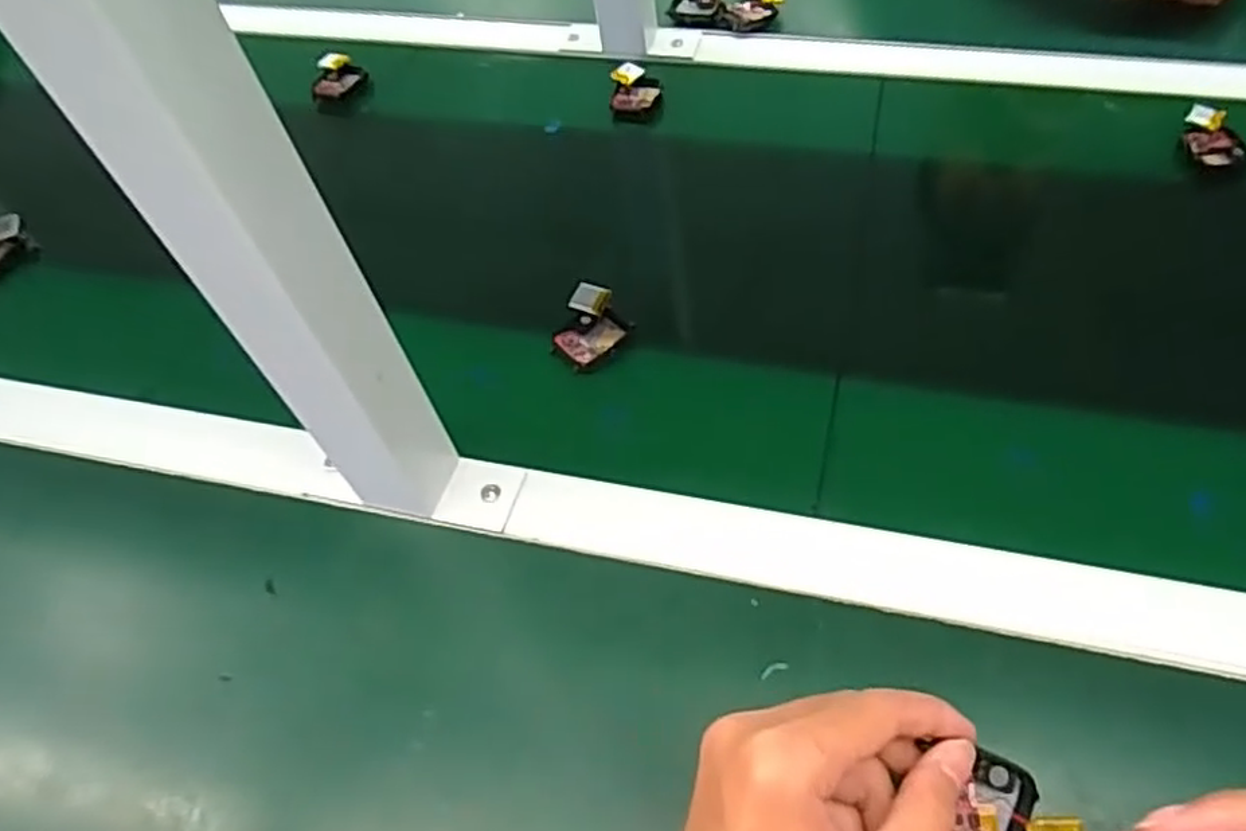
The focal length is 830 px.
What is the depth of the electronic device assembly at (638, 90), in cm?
65.8
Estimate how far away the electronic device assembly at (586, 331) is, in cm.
51.0
